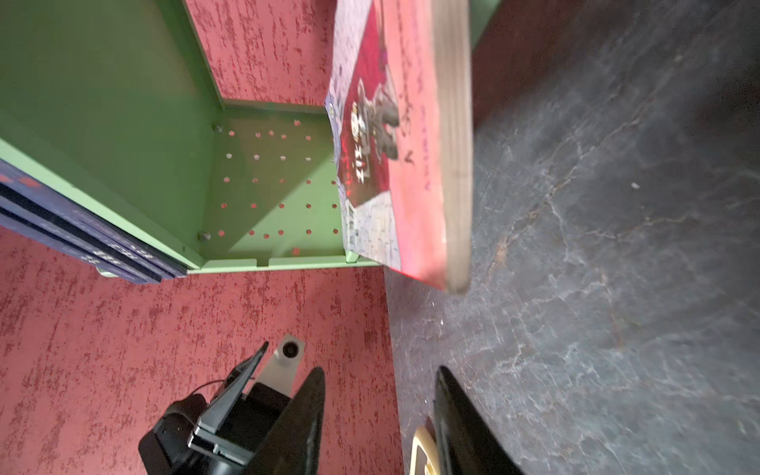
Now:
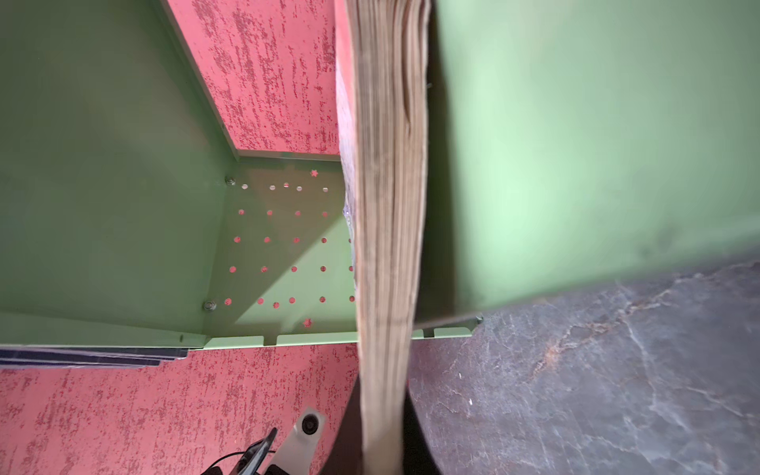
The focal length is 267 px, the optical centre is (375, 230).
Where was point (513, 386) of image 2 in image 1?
[474, 292]
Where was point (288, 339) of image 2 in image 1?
[280, 261]
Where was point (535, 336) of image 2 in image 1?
[489, 242]
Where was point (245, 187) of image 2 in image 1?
[232, 133]
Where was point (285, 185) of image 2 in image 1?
[270, 133]
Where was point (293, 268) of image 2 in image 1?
[281, 205]
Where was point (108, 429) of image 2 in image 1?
[98, 388]
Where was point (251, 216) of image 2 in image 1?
[239, 159]
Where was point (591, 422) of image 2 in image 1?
[527, 291]
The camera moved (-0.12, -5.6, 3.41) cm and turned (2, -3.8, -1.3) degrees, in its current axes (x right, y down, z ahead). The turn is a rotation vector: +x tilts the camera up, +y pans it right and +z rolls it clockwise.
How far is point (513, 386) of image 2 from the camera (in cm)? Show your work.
In image 1: (474, 292)
Lens distortion: small, but non-square pixels can throw off triangulation
Estimated depth: about 23.0 cm
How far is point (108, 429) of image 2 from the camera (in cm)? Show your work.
In image 1: (98, 388)
Lens distortion: small, but non-square pixels can throw off triangulation
Estimated depth: about 46.9 cm
